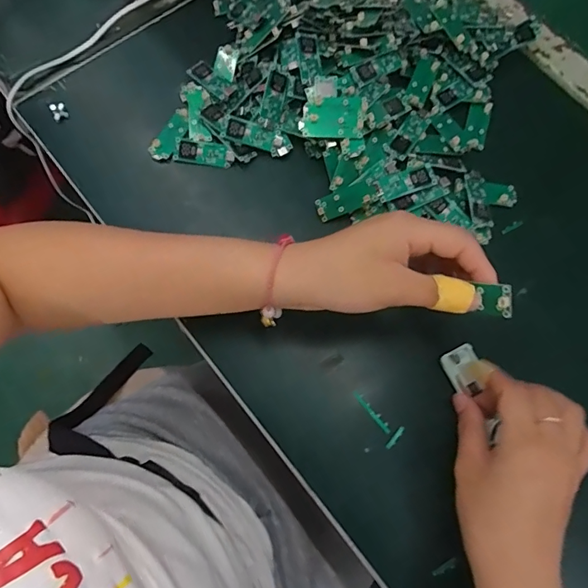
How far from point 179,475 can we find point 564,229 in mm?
400

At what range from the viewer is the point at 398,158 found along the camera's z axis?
36.4 cm

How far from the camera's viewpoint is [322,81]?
362 mm

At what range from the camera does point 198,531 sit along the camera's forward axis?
0.326 meters

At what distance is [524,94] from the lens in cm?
39.9

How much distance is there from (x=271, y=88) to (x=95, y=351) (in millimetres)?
899

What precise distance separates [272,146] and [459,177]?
16.0 centimetres

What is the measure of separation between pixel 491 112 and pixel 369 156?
0.126m

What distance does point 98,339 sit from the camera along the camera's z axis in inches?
42.13

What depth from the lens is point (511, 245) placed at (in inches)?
14.35

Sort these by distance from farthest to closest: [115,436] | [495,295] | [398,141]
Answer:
[115,436] > [398,141] > [495,295]

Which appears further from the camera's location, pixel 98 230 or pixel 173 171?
pixel 173 171

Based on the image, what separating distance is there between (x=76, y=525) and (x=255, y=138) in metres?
0.301

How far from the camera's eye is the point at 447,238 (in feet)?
0.842

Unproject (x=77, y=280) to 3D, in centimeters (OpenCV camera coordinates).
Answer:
(-13.6, -0.8, 27.9)

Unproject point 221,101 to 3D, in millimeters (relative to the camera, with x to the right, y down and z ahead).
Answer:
(-63, -166, 382)

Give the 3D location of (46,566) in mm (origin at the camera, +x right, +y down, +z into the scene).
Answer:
(-94, 103, 167)

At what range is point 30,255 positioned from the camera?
282mm

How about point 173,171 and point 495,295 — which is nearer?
point 495,295

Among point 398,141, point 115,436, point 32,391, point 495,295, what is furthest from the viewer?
point 32,391

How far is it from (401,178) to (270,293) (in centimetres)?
16.3

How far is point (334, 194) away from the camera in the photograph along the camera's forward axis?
14.04 inches
